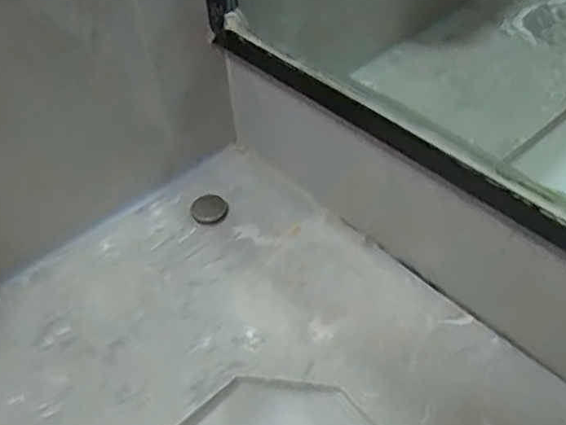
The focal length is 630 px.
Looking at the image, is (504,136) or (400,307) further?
(504,136)

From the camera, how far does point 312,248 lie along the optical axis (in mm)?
585

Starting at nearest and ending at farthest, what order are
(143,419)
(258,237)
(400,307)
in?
(143,419)
(400,307)
(258,237)

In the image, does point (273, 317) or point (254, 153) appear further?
point (254, 153)

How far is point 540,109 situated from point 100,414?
555mm

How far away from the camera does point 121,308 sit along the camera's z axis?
553 mm

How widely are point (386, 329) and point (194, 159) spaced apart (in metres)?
0.273

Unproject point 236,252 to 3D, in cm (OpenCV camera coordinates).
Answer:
(-4.3, 3.8, 59.0)

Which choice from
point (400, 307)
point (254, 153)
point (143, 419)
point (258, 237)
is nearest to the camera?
point (143, 419)

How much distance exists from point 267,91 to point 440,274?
247 mm

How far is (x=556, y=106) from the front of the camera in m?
0.714

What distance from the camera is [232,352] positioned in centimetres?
51.9

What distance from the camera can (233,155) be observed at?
680 mm

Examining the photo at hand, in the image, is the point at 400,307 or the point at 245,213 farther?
the point at 245,213

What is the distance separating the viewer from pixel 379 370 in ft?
1.638

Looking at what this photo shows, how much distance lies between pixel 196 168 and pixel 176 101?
8.3 centimetres

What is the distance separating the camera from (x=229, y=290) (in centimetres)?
56.2

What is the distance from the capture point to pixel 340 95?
1.649 feet

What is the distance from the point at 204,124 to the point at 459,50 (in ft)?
1.228

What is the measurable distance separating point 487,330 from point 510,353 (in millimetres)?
25

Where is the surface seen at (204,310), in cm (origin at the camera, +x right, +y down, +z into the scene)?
(-6.9, 8.6, 55.0)

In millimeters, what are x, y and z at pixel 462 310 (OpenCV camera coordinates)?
(151, 83, 533)

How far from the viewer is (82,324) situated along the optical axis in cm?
54.5
